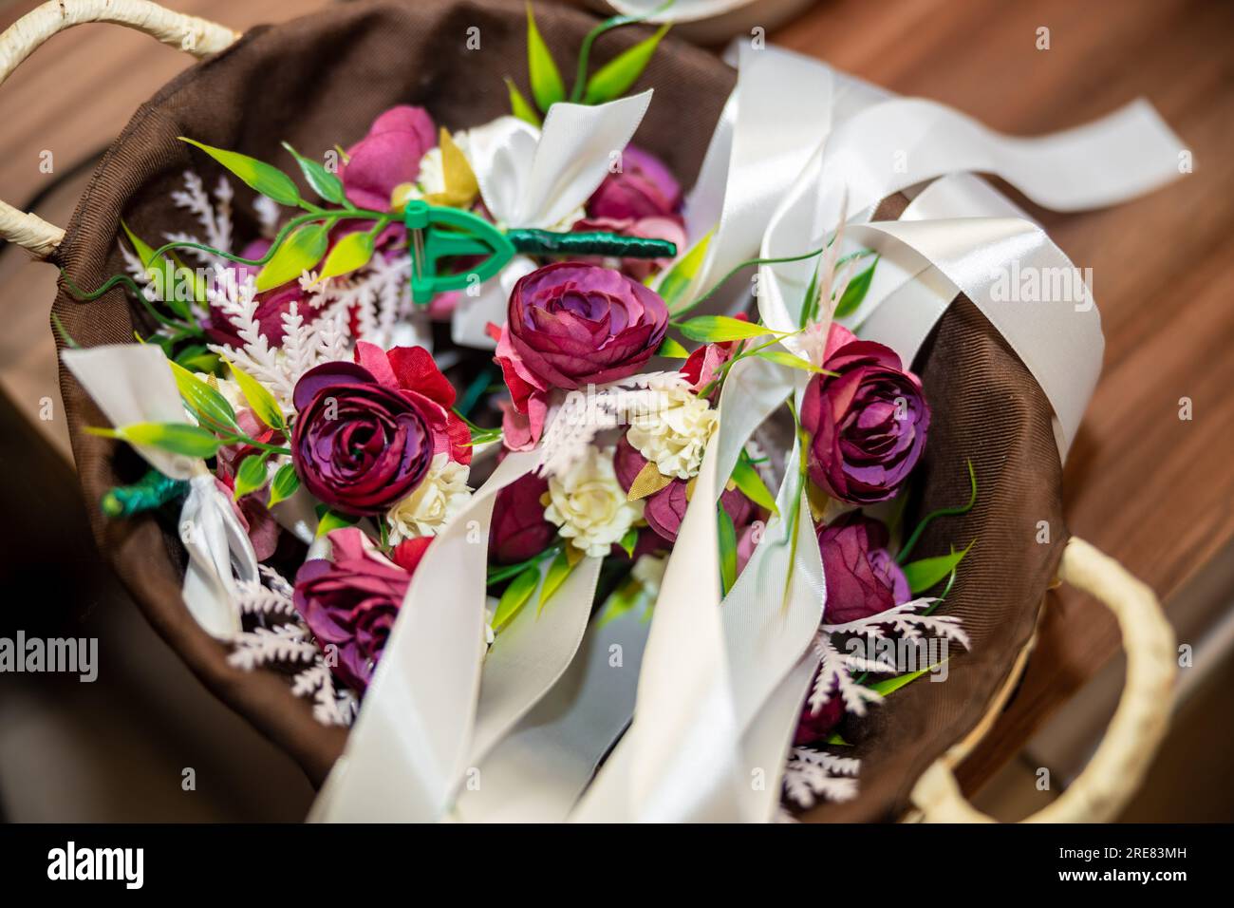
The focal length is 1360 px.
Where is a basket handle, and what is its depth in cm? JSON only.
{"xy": [1126, 723], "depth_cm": 34.2}
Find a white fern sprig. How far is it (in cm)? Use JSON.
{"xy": [597, 416], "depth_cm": 36.3}
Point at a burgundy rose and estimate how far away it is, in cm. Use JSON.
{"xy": [571, 336], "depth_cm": 36.2}
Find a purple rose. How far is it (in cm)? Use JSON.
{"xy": [863, 420], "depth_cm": 36.5}
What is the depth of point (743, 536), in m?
0.39
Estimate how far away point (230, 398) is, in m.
0.39
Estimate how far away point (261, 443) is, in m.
0.38
